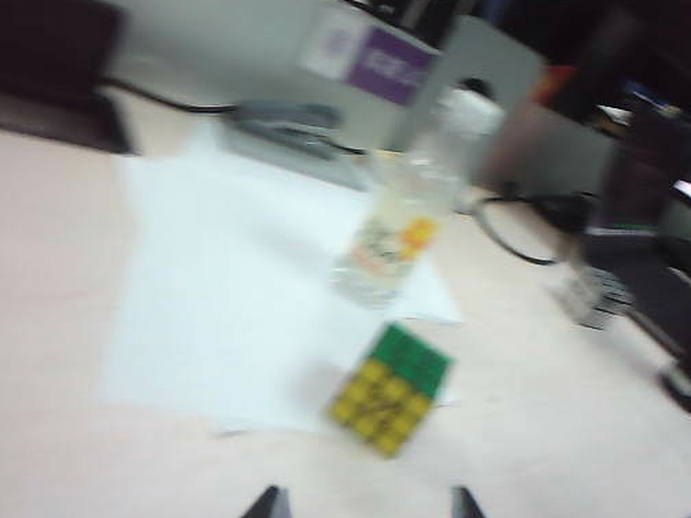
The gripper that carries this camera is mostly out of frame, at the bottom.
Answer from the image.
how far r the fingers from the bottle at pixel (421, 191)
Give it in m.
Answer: roughly 0.426 m
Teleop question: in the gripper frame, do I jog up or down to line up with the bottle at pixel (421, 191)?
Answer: down
